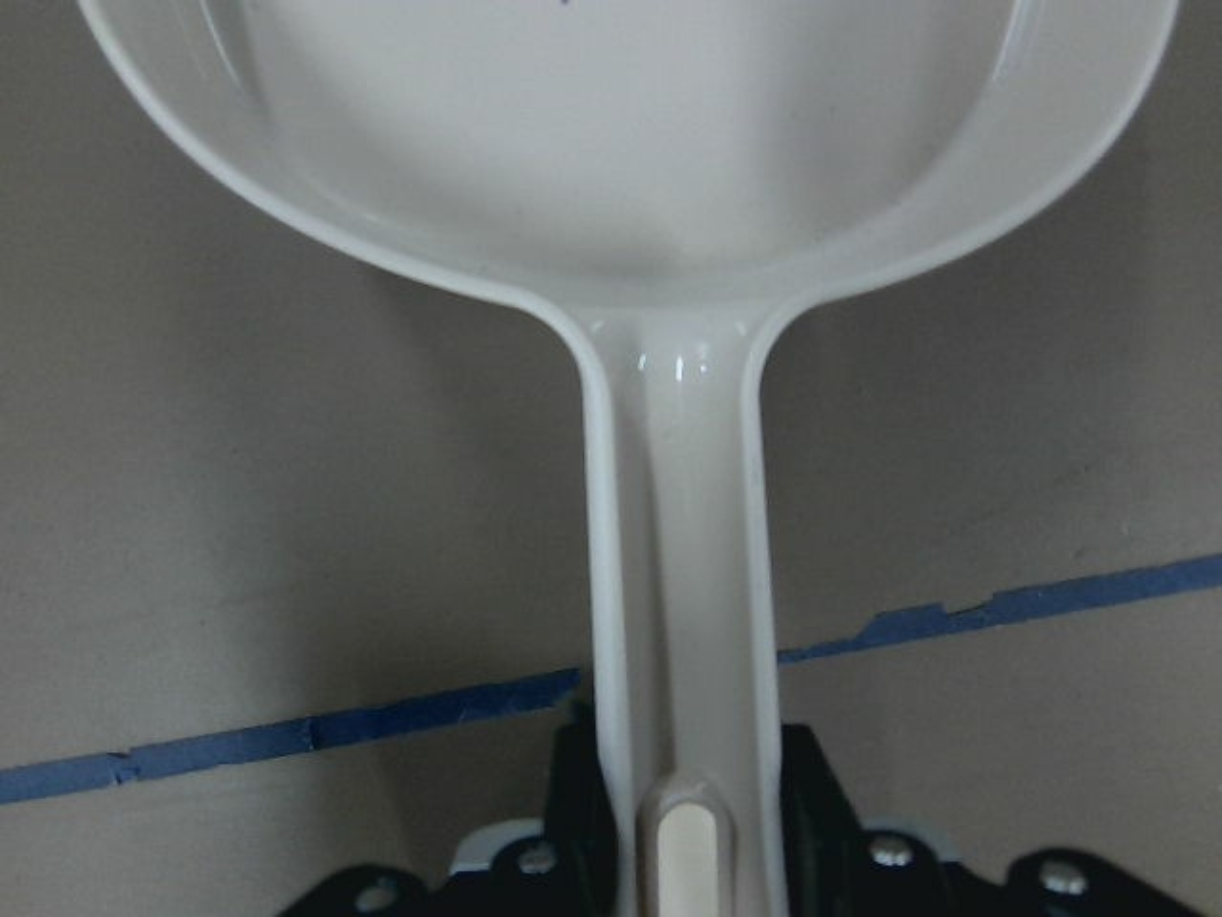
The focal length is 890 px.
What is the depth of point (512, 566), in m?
0.26
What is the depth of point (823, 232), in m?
0.23
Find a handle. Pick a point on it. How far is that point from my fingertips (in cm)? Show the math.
Where the fingertips would meet: at (684, 779), depth: about 16.0 cm
Handle: at (684, 648), depth: about 16.7 cm
Ahead = object depth - fingertip depth = 16.7 - 16.0 = 0.7 cm
Right of the fingertips: about 0.0 cm
Down from the fingertips: about -2.2 cm
Straight-line distance = sqrt(ahead^2 + right^2 + down^2) = sqrt(0.7^2 + 0.0^2 + (-2.2)^2) = 2.3 cm
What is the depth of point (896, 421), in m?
0.27
